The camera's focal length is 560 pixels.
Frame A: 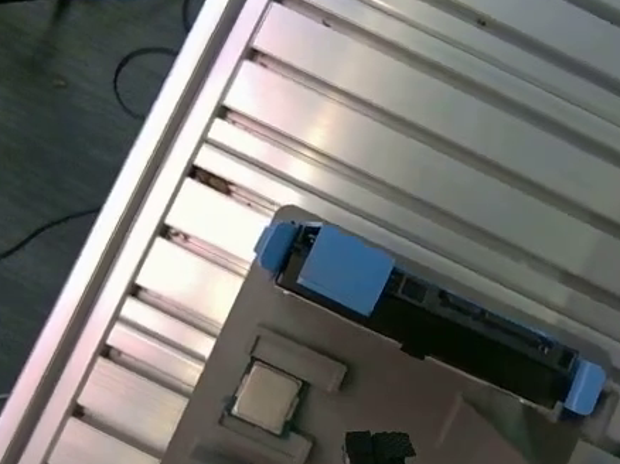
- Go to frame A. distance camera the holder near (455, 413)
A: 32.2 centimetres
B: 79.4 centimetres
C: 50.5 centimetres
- A
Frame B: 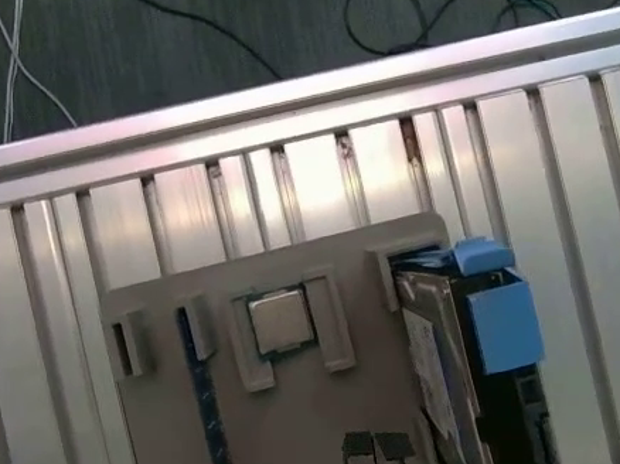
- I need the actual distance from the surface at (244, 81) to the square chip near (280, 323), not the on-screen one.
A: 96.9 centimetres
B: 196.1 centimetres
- A
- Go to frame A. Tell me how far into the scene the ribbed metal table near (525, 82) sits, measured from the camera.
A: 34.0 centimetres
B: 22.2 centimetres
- A
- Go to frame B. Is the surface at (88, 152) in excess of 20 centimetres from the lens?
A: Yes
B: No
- A
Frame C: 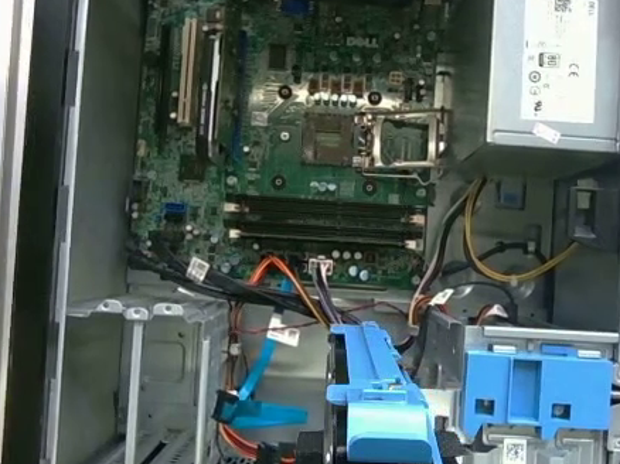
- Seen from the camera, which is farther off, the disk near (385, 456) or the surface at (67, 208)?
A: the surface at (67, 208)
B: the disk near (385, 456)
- A
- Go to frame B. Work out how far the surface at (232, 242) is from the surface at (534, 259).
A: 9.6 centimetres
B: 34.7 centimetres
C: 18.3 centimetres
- C
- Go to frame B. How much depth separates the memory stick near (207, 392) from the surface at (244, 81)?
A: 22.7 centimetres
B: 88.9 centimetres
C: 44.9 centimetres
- B
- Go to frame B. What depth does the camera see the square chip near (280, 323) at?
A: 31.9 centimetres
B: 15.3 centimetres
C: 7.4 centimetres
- A
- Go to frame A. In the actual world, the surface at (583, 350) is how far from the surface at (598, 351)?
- 1.0 centimetres.
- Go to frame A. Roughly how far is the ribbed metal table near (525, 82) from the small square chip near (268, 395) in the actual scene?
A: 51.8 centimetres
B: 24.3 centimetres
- B
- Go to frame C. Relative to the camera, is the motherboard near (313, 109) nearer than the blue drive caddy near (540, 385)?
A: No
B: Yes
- A
